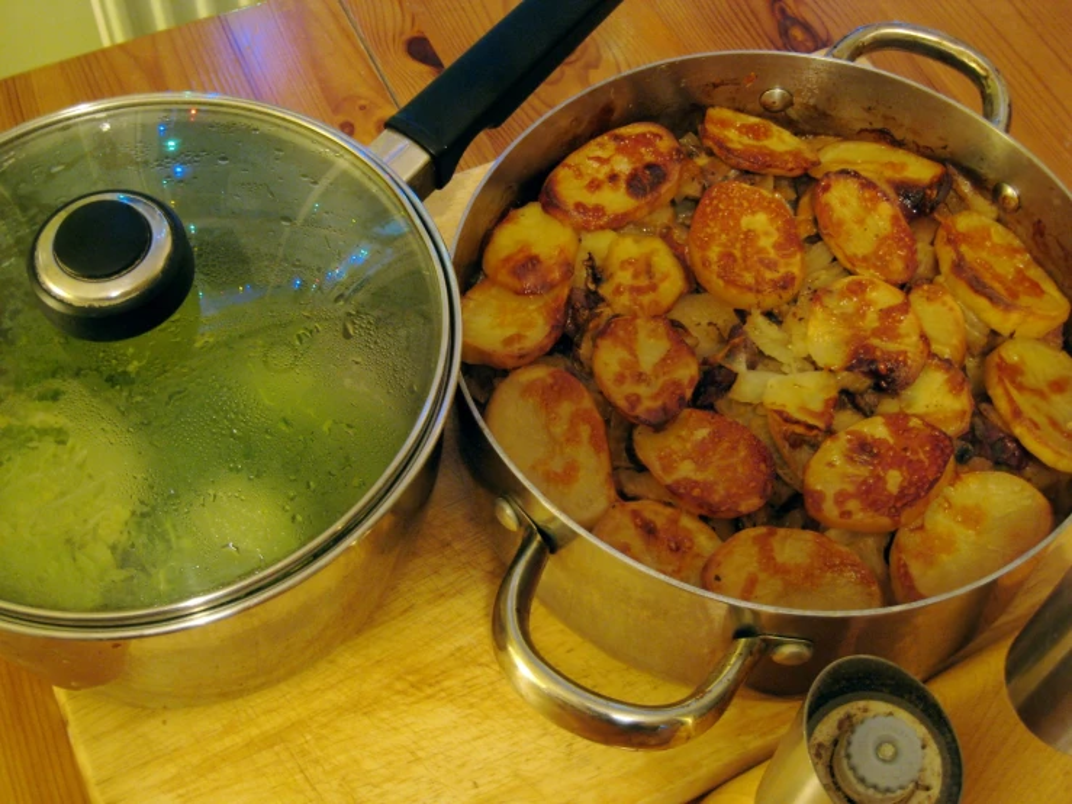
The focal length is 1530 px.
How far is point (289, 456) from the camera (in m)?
0.541
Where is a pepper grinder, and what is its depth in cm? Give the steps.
Location: (865, 742)
Opposite edges: (775, 753), (953, 732)
Apparent size = √((953 - 775)² + (753 - 732)²) = 179 px
Real size ≈ 6.4 cm
Distance = focal length × real size / apparent size = 1530 × 6.4 / 179 = 54.7 cm
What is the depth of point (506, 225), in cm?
68.9
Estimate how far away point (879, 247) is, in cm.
69.0
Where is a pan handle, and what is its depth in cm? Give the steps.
Location: (591, 703)
Opposite edges: (492, 621), (724, 708)
Apparent size = √((724 - 492)² + (708 - 621)²) = 248 px
Real size ≈ 9.1 cm
Distance = focal length × real size / apparent size = 1530 × 9.1 / 248 = 56.1 cm
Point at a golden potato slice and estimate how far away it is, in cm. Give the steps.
Location: (791, 571)
Opposite edges: (708, 559), (878, 584)
Apparent size = √((878 - 708)² + (584 - 559)²) = 172 px
Real size ≈ 6.8 cm
Distance = focal length × real size / apparent size = 1530 × 6.8 / 172 = 60.5 cm
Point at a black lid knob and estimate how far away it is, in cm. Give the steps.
Location: (110, 266)
Opposite edges: (34, 286), (189, 245)
Apparent size = √((189 - 34)² + (286 - 245)²) = 160 px
Real size ≈ 5.3 cm
Distance = focal length × real size / apparent size = 1530 × 5.3 / 160 = 50.7 cm
